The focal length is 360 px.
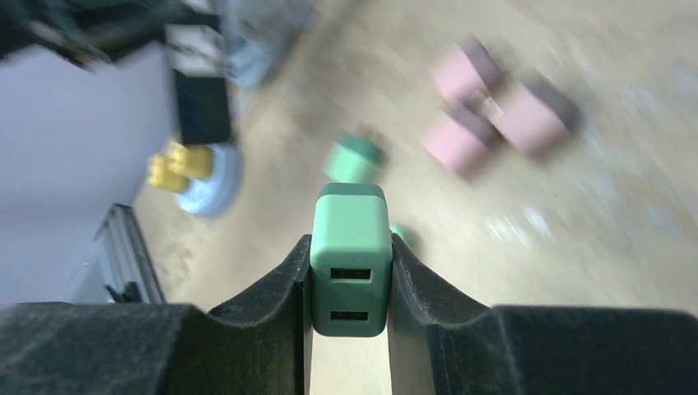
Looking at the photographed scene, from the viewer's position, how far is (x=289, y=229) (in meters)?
0.398

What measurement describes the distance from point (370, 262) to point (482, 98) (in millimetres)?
237

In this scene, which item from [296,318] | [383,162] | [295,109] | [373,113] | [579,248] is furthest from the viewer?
[295,109]

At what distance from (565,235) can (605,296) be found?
0.043 metres

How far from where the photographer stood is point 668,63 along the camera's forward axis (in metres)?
0.228

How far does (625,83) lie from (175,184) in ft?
1.571

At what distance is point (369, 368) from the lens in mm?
303

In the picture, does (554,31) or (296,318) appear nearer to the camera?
(296,318)

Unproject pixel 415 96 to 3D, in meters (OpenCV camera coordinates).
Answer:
(0.056, -0.101, 0.338)

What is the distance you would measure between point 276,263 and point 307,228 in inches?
2.22

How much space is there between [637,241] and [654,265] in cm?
1.6

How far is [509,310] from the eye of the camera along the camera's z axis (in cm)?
3.5

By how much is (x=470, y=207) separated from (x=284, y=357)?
23.8cm

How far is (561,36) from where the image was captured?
0.270m

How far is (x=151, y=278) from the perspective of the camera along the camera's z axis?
1.816ft

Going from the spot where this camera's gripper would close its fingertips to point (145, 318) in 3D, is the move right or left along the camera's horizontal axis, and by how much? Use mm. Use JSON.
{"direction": "left", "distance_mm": 18}

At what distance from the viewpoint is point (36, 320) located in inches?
1.33

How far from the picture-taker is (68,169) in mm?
601

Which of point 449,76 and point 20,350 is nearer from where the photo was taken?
point 20,350

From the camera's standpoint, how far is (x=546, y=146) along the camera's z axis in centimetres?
25.2

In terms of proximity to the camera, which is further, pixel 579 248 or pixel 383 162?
pixel 383 162

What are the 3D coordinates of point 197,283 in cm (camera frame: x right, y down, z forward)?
(-21.4, 10.8, 47.9)

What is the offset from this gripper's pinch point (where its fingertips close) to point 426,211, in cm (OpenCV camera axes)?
(6.2, -0.9, 15.5)

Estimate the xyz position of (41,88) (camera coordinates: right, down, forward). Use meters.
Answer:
(-0.463, -0.170, 0.520)

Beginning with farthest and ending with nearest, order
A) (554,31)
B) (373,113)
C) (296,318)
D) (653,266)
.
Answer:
(373,113), (554,31), (653,266), (296,318)

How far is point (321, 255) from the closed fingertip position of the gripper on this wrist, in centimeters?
4.3

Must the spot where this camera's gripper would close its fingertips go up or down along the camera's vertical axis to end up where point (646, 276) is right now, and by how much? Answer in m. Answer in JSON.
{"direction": "down", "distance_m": 0.028}
